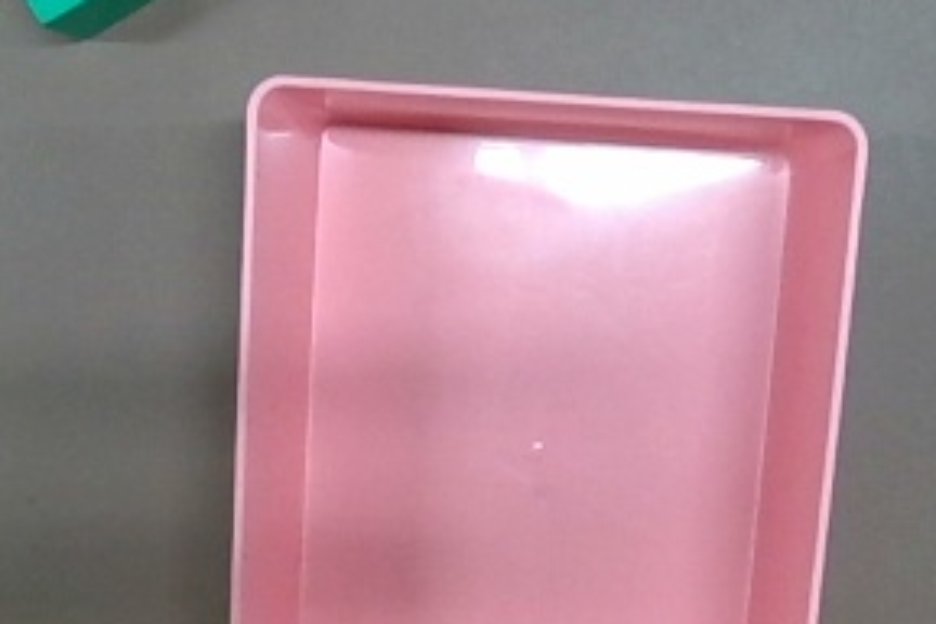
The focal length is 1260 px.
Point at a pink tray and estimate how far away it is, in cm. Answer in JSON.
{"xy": [547, 320], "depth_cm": 60.3}
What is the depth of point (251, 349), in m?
0.528
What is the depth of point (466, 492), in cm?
61.7
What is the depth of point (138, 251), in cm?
60.8
